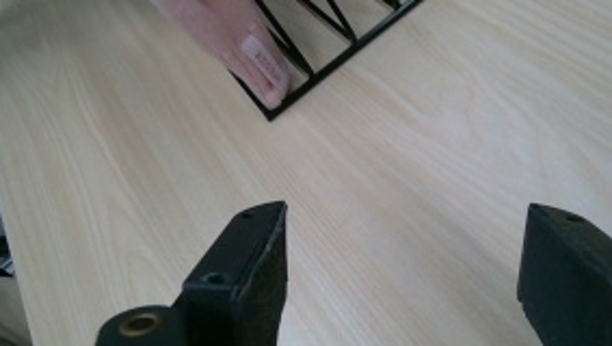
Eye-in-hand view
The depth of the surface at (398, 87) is 240 millimetres.
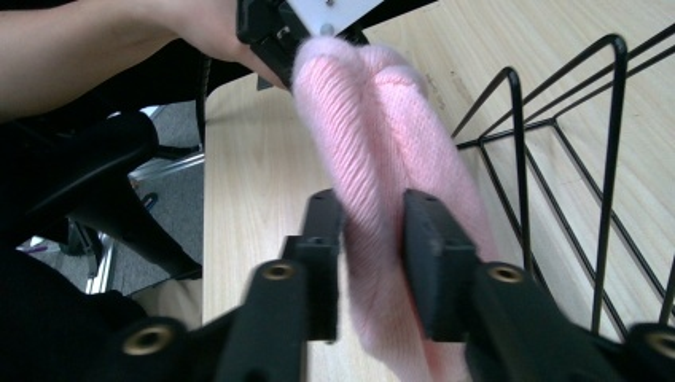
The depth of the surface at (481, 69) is 341 millimetres.
